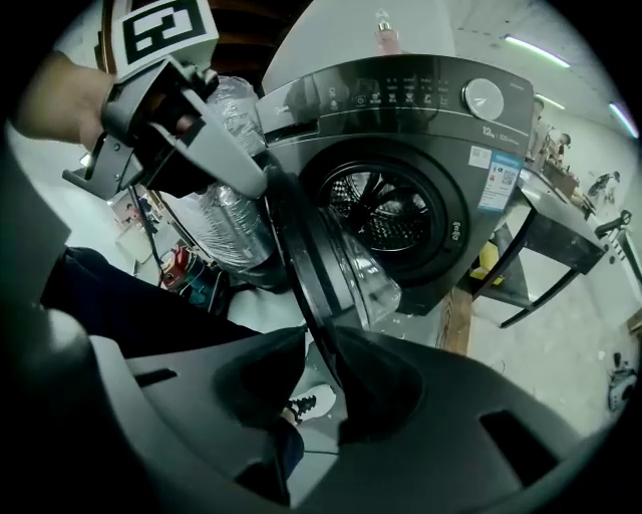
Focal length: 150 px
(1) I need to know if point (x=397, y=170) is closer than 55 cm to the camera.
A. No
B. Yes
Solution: B.
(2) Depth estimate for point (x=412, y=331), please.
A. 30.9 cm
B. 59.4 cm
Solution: B.
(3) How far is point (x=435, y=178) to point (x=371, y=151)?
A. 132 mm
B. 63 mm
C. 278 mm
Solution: A.
